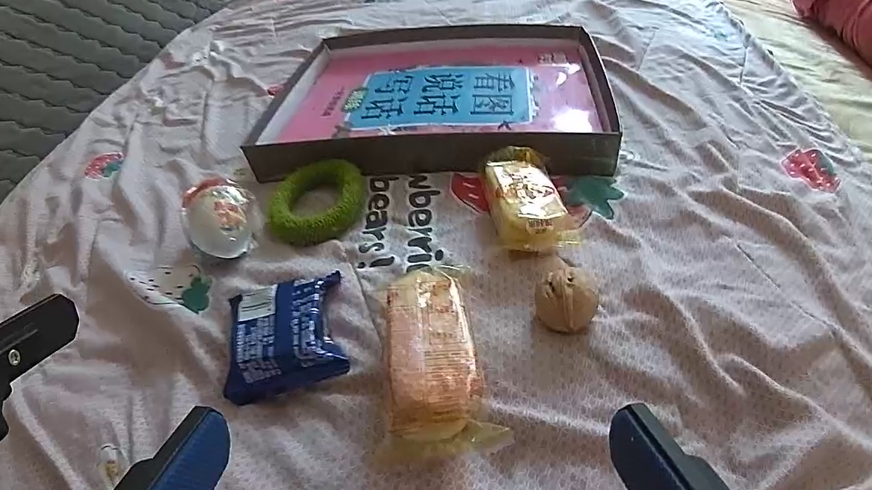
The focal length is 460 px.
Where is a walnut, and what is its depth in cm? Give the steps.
Position in the image: (566, 304)
Edge pixels: (550, 330), (580, 270)
Size in pixels = sqrt((580 - 550)**2 + (330 - 270)**2) = 67 px
True size ~ 3.3 cm
Distance = focal length * true size / size in pixels = 460 * 3.3 / 67 = 22.7 cm
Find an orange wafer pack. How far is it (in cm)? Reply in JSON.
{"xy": [431, 352], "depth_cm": 19.4}
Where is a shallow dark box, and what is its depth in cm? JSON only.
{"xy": [427, 162], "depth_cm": 34.2}
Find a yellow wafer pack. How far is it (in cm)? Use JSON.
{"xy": [526, 199], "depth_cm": 26.5}
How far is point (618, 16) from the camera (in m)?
0.487
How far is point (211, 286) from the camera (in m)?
0.287
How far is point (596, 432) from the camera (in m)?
0.185
